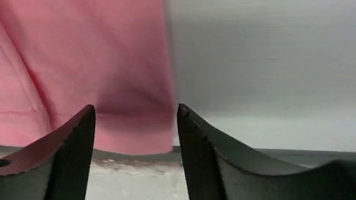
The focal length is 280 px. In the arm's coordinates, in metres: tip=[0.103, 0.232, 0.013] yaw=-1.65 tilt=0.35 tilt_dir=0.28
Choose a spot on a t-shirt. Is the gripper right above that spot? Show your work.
T-shirt: pixel (49, 5)
Where the gripper would land: (138, 101)
Error right in the image ≈ -0.041 m
Error up in the image ≈ 0.053 m
Image right, in the arm's axes = (cos(yaw), sin(yaw)) = (cos(-1.65), sin(-1.65)) = (-0.079, -0.997)
Image up, in the arm's axes = (-sin(yaw), cos(yaw)) = (0.997, -0.079)
Move = error right * image right + error up * image up = -0.041 * (-0.079, -0.997) + 0.053 * (0.997, -0.079) = (0.056, 0.037) m
Target = tip + move = (0.103, 0.232) + (0.056, 0.037) = (0.159, 0.269) m
Length of the move = sqrt(0.056^2 + 0.037^2) = 0.067 m
Lined up (within 0.02 m)? 0.067 >= 0.02, so no
